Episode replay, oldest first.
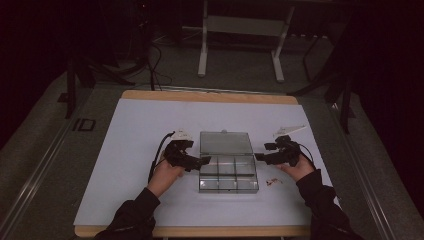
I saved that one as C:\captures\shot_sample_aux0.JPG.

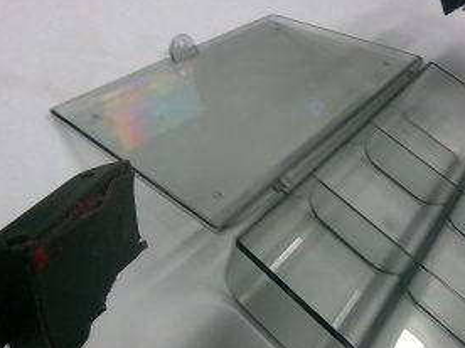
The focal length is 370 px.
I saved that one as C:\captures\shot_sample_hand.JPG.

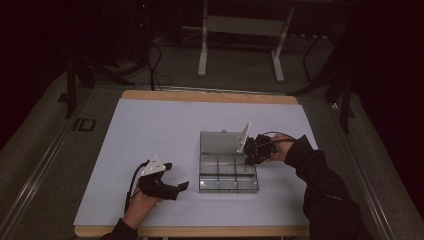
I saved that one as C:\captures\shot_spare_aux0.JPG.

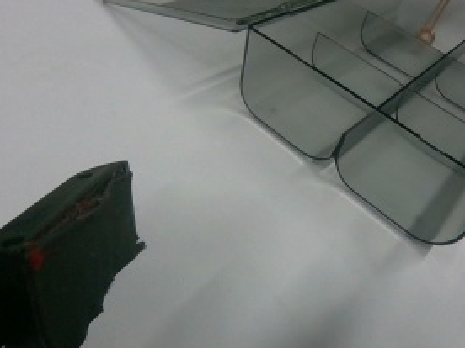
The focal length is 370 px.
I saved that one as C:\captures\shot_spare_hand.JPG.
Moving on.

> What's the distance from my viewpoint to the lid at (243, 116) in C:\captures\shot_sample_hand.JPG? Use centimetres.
~22.5 cm
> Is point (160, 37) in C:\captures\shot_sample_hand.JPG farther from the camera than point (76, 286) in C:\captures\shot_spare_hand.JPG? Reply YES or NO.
YES
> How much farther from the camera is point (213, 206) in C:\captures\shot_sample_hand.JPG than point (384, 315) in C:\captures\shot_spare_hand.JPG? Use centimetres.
5.7 cm
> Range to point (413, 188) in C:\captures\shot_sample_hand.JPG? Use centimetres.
~21.1 cm
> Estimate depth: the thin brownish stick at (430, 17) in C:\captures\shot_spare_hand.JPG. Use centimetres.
~25.3 cm
